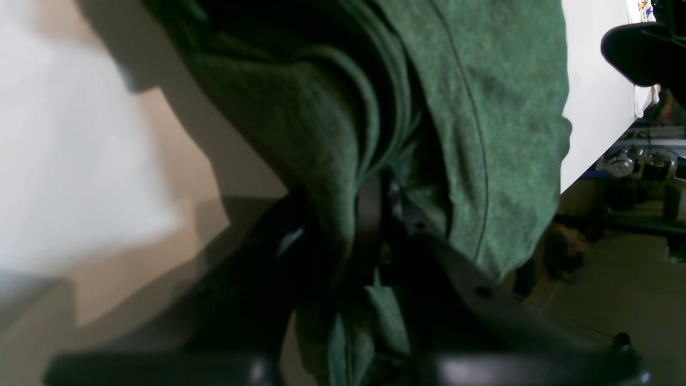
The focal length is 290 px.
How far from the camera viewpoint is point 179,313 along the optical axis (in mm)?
56

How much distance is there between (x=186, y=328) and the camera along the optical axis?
0.053 meters

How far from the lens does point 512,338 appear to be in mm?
51

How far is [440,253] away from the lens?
0.235ft

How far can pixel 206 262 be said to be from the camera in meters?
0.103

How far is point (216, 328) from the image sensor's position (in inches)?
2.13

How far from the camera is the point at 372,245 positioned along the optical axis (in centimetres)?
9.5

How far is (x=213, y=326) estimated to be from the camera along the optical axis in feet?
0.178

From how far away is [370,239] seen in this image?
9.4 cm
